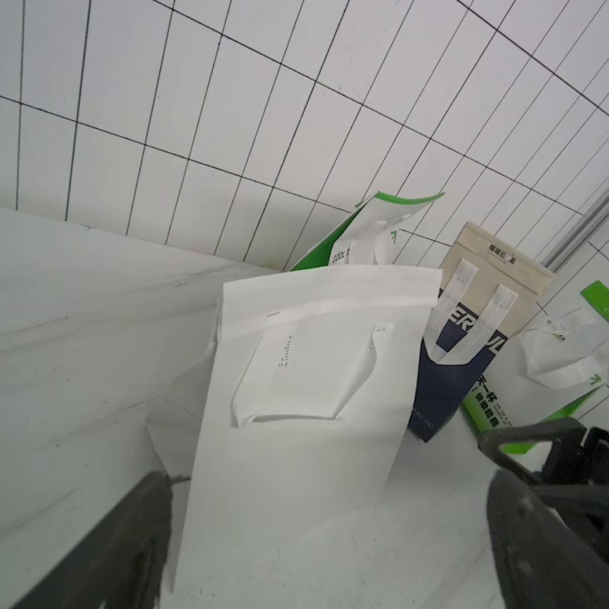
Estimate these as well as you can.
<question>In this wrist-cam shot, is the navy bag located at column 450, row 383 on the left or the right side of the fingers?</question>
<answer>right</answer>
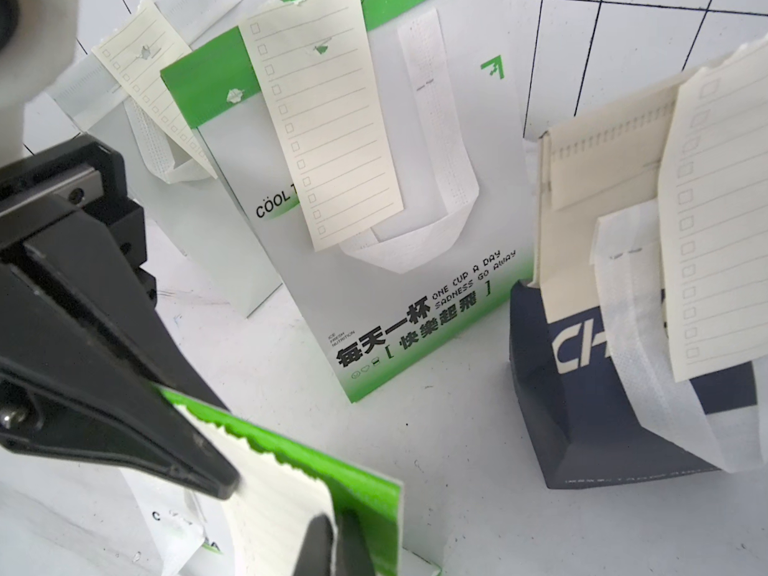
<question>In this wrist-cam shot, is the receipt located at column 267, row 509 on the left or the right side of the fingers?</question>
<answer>left</answer>
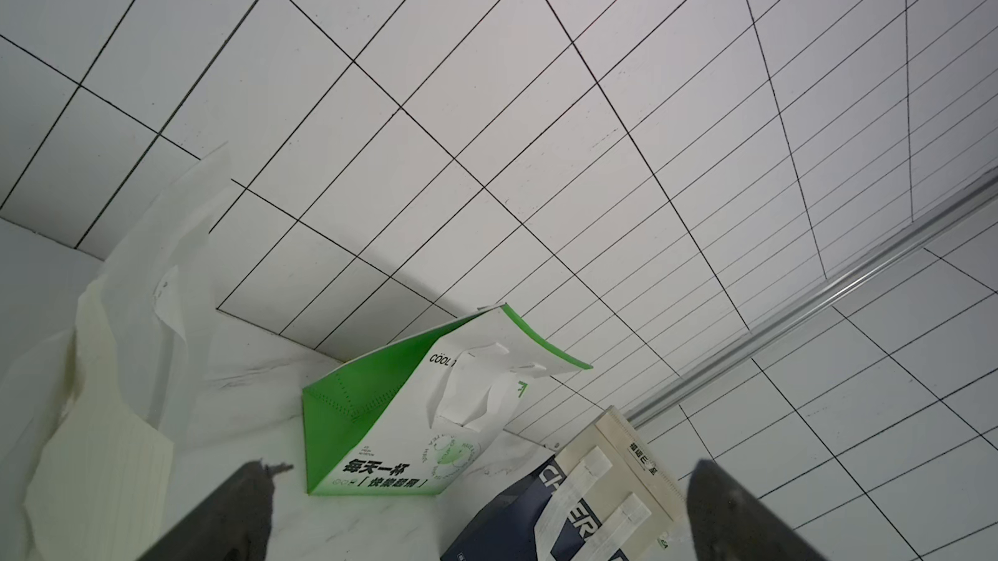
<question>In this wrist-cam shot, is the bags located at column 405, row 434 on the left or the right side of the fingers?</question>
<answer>left</answer>
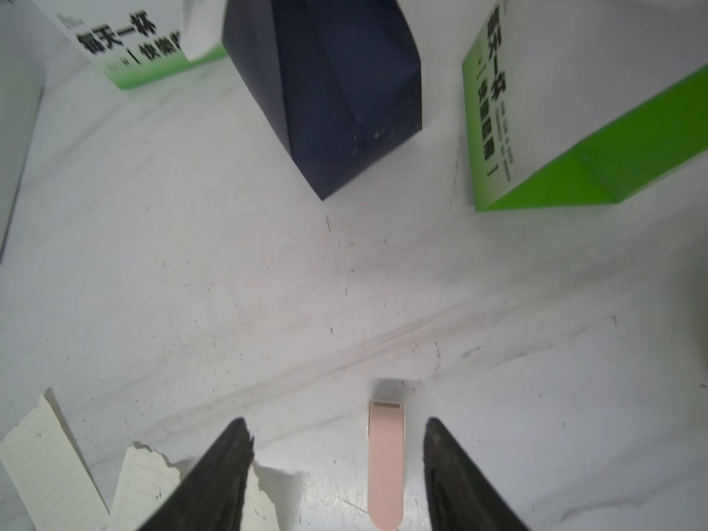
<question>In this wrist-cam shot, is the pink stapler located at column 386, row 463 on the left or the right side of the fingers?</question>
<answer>right</answer>
